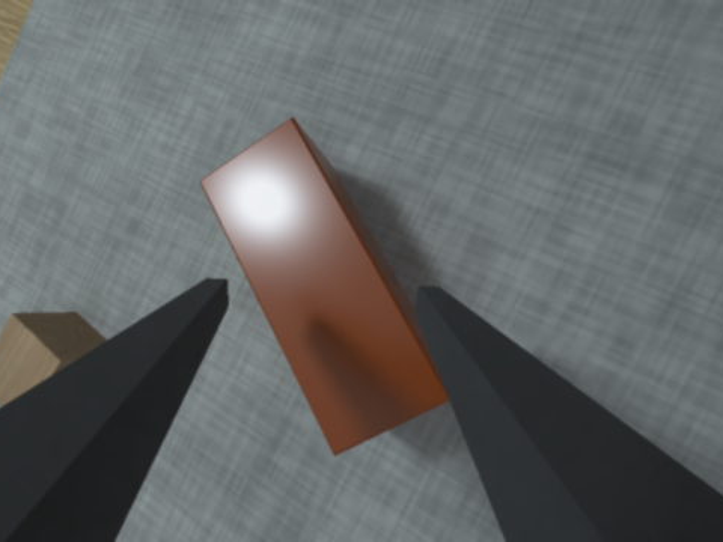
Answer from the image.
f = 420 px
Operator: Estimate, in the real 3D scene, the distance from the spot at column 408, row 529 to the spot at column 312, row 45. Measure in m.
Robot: ~0.287 m
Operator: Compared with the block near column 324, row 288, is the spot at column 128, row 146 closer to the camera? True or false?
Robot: False
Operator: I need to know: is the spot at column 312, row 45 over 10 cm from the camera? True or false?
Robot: True
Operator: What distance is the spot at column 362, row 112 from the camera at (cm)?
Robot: ~25.4 cm
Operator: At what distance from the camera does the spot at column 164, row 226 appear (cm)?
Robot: ~27.4 cm
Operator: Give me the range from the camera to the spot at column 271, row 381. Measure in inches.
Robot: ~9.9 in
